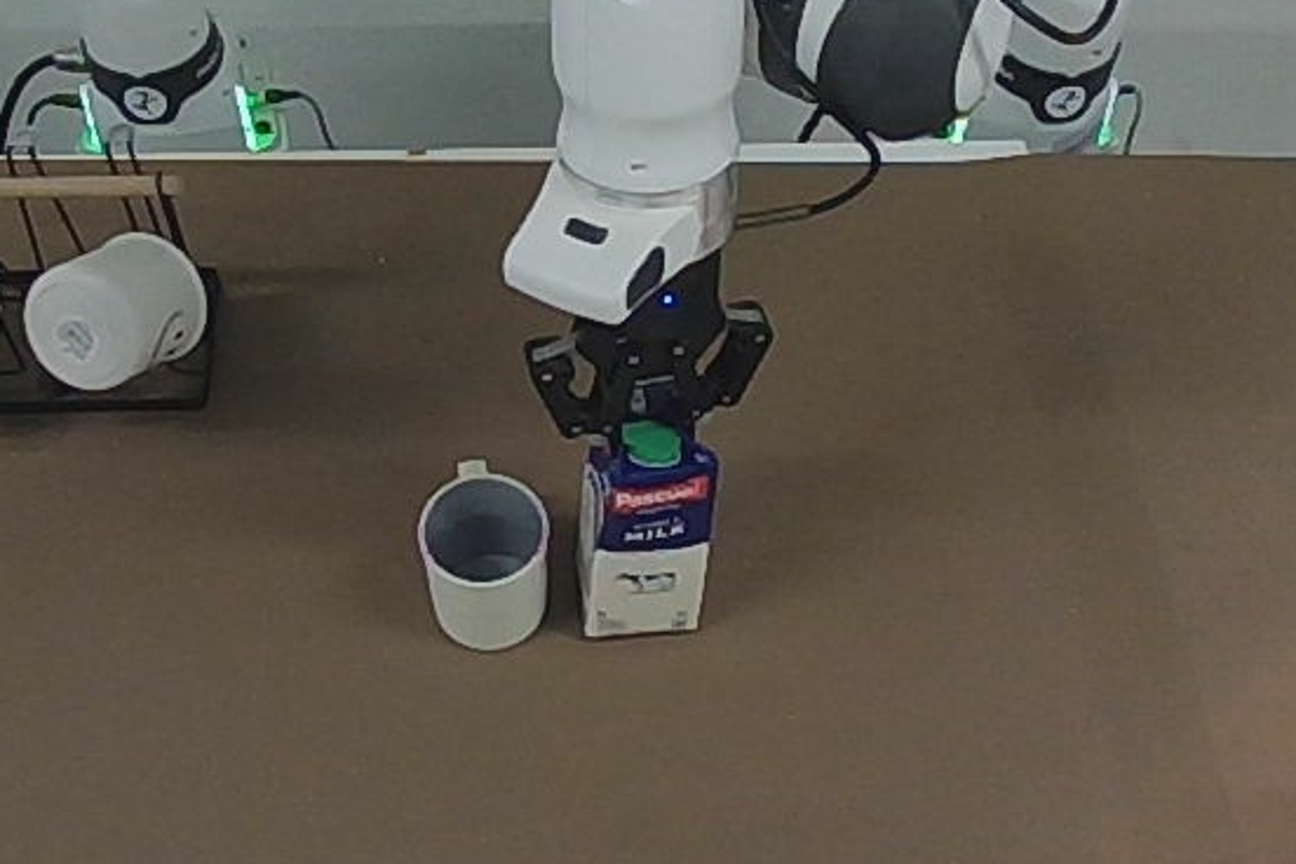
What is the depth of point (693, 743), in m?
0.936
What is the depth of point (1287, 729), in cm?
94.5
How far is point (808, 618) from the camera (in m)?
0.992
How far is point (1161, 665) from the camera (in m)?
0.972
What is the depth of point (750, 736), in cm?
94.1
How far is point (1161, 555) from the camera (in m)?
1.020
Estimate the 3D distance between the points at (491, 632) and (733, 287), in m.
0.379
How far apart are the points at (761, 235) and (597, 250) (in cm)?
55.5
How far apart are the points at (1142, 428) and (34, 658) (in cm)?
80.7
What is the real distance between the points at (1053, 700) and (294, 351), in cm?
61.4
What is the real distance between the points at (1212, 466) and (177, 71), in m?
0.918
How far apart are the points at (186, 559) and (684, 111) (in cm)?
54.6
